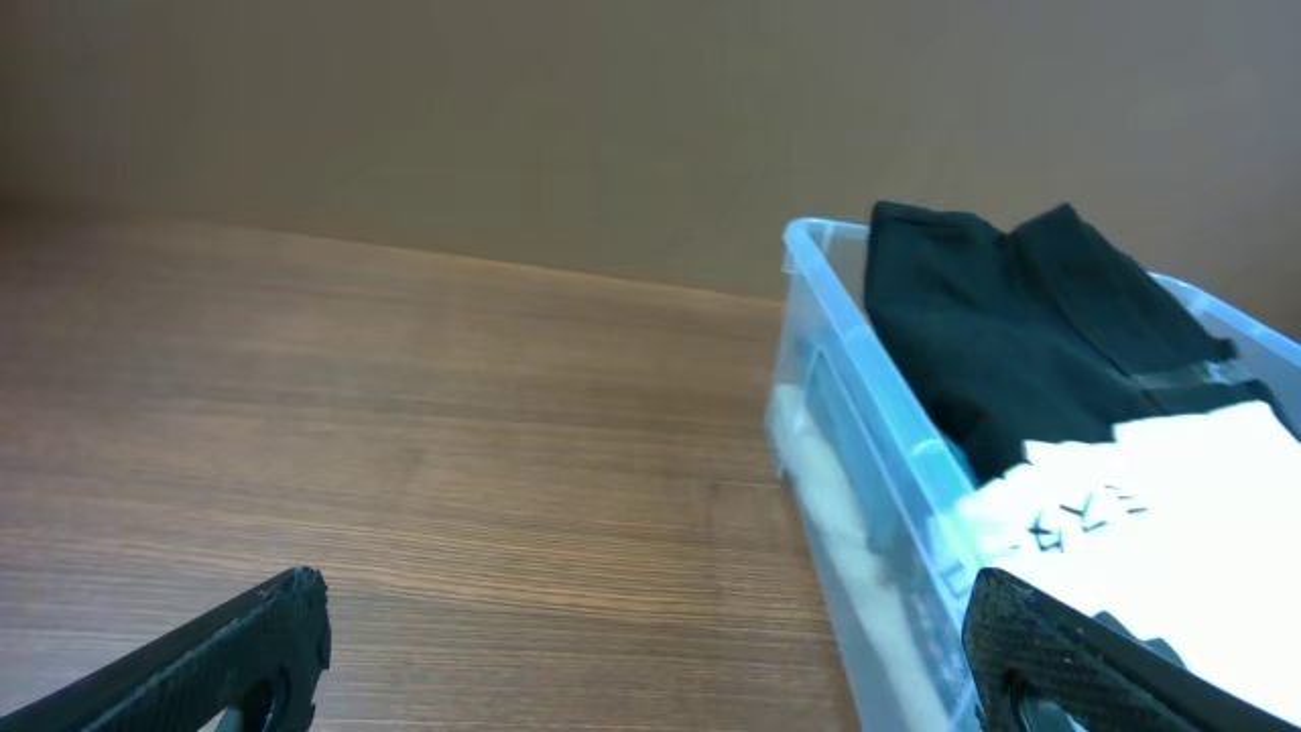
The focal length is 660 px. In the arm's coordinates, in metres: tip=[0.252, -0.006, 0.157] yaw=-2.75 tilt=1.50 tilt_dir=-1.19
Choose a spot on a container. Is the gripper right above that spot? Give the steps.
Container: pixel (864, 525)
Going straight down, the gripper lands: below the image
Offset right in the image ≈ 0.117 m
Offset up in the image ≈ 0.153 m
Image right, in the arm's axes = (cos(yaw), sin(yaw)) = (cos(-2.75), sin(-2.75)) = (-0.924, -0.382)
Image up, in the arm's axes = (-sin(yaw), cos(yaw)) = (0.382, -0.924)
Move = offset right · image right + offset up · image up = 0.117 · (-0.924, -0.382) + 0.153 · (0.382, -0.924) = (-0.050, -0.186) m
Goal = tip + move = (0.252, -0.006) + (-0.050, -0.186) = (0.202, -0.192) m
Distance to move = √((-0.050)² + (-0.186)²) = 0.193 m
Lined up (within 0.02 m)? 0.193 ≥ 0.02, so no
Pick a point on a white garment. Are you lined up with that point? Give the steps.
White garment: pixel (1145, 525)
Going straight down, the gripper lands: below the image
Offset right in the image ≈ 0.169 m
Offset up in the image ≈ 0.090 m
Image right, in the arm's axes = (cos(yaw), sin(yaw)) = (cos(-2.75), sin(-2.75)) = (-0.924, -0.382)
Image up, in the arm's axes = (-sin(yaw), cos(yaw)) = (0.382, -0.924)
Move = offset right · image right + offset up · image up = 0.169 · (-0.924, -0.382) + 0.090 · (0.382, -0.924) = (-0.122, -0.148) m
Goal = tip + move = (0.252, -0.006) + (-0.122, -0.148) = (0.130, -0.154) m
Distance to move = √((-0.122)² + (-0.148)²) = 0.192 m
Lined up (within 0.02 m)? 0.192 ≥ 0.02, so no
